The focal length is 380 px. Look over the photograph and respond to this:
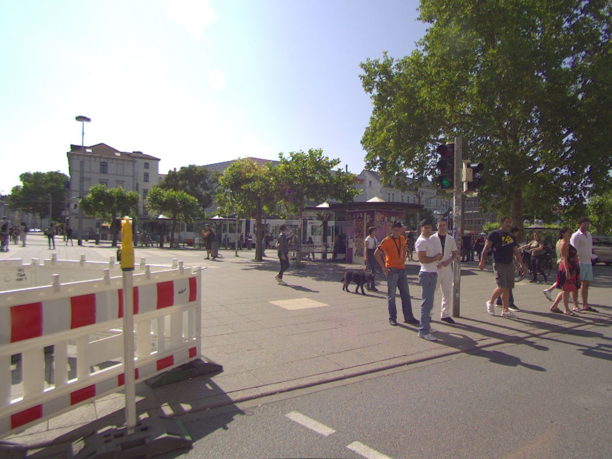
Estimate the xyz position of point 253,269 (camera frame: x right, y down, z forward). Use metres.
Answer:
(-1.95, 1.44, 13.97)

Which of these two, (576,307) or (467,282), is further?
(467,282)

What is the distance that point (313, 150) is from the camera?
15.8 m

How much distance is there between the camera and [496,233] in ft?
23.6

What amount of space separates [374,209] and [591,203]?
2632cm

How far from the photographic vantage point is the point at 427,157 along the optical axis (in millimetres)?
27713

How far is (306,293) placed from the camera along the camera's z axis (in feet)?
29.3

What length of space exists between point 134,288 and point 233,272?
9.44m

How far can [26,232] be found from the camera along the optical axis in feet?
91.1

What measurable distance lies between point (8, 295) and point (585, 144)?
19.9 metres

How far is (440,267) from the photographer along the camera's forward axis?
260 inches

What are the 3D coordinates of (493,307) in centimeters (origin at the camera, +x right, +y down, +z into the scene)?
(397, 158, 788)

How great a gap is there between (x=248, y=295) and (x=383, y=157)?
66.0 feet

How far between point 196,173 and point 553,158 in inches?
2157

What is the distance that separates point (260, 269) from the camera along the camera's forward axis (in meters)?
14.5

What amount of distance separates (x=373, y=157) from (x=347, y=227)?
378 inches

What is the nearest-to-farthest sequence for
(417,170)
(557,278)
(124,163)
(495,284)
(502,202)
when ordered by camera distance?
(495,284) < (557,278) < (502,202) < (417,170) < (124,163)

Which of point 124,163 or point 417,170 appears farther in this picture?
point 124,163

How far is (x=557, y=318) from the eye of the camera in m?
6.98

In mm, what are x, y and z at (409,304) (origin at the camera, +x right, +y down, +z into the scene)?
(2212, 1536, 7991)

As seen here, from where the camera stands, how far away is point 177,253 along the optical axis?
833 inches

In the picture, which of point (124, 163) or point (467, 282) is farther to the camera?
point (124, 163)

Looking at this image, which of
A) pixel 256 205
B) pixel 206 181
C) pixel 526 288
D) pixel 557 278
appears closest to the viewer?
pixel 557 278
